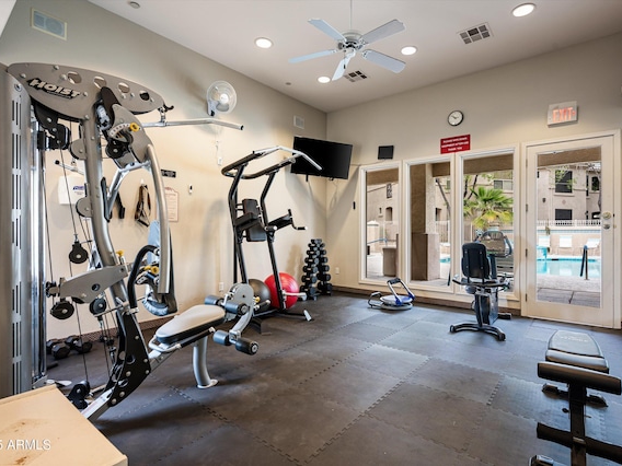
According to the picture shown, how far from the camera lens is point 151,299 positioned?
2483mm

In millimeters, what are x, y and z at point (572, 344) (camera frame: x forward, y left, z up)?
(1916, -1561, -663)

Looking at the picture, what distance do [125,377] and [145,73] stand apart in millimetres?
3716

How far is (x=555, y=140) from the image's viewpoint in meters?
4.46

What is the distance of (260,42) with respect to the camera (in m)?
4.44

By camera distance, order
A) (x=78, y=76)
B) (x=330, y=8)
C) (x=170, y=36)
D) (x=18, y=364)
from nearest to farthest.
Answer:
(x=18, y=364) < (x=78, y=76) < (x=330, y=8) < (x=170, y=36)

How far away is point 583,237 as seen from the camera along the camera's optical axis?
4.62m

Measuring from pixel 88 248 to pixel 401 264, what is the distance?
4734 millimetres

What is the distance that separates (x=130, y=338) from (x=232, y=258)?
3090 mm

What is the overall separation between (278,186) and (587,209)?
470 centimetres

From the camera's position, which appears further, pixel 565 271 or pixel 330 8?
pixel 565 271

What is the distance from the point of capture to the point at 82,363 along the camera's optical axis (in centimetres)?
319

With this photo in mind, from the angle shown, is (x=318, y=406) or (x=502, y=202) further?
(x=502, y=202)

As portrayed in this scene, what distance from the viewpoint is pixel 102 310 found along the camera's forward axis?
1.94 m

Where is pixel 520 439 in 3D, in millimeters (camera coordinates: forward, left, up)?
(1927, -1254, -1232)

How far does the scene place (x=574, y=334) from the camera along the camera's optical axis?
207 cm

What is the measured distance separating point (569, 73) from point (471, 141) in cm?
145

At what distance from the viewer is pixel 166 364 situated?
123 inches

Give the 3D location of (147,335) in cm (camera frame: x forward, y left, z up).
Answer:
(401, 194, -122)

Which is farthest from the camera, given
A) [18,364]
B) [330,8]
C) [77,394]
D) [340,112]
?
[340,112]

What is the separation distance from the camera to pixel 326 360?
3.18 m

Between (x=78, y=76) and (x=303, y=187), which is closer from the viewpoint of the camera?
(x=78, y=76)

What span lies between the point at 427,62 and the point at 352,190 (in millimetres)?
2625
